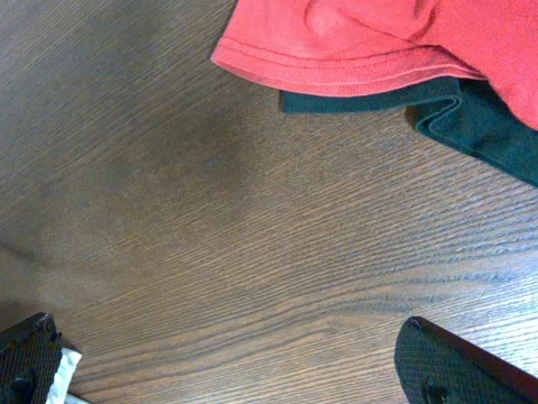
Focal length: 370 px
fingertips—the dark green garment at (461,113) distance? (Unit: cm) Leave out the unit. 17.3
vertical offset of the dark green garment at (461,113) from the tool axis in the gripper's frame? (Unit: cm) up: 3.4
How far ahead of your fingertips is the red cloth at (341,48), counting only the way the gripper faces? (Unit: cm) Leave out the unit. 15.4
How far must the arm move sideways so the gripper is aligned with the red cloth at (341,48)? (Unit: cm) right: 6.4
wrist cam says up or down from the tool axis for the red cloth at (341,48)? up
